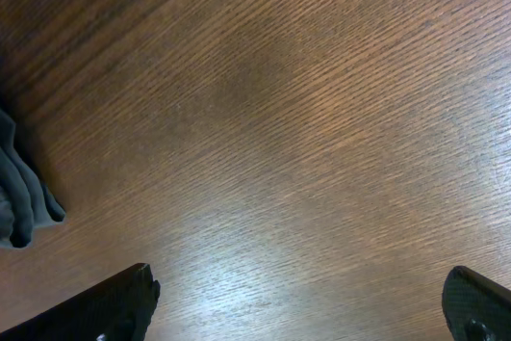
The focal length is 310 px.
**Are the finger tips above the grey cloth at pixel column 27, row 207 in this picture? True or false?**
False

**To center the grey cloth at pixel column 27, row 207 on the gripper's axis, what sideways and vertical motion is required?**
Left 198 mm, then down 49 mm

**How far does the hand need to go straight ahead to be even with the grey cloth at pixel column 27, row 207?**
119 mm

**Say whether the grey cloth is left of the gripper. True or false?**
True

